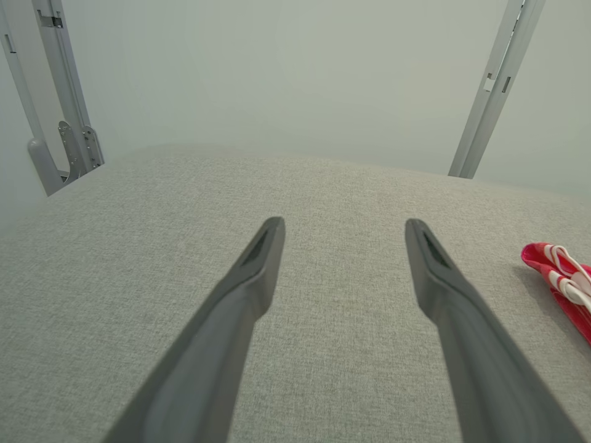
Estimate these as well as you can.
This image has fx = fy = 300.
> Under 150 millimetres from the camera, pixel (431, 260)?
Yes
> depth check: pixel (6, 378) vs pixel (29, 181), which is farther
pixel (29, 181)
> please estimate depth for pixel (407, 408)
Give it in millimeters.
177
